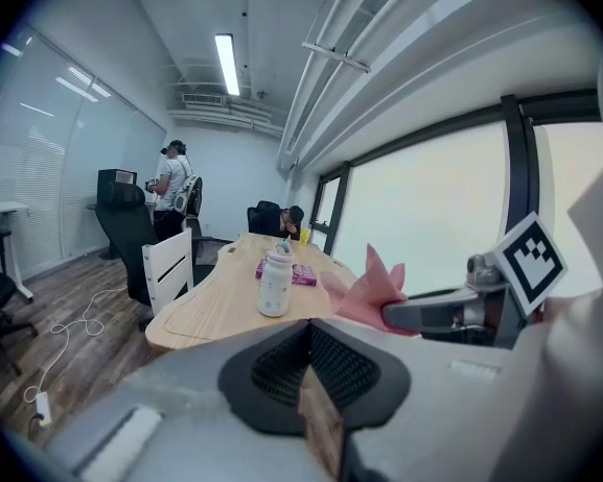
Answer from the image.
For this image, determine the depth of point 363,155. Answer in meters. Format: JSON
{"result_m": 1.454}

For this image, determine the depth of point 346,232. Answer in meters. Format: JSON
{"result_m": 1.736}

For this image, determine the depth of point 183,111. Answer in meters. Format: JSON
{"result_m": 2.317}

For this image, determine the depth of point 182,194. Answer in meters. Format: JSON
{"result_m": 1.338}

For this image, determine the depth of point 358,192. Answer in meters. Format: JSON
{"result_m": 1.583}

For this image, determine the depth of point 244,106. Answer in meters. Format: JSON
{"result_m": 2.544}

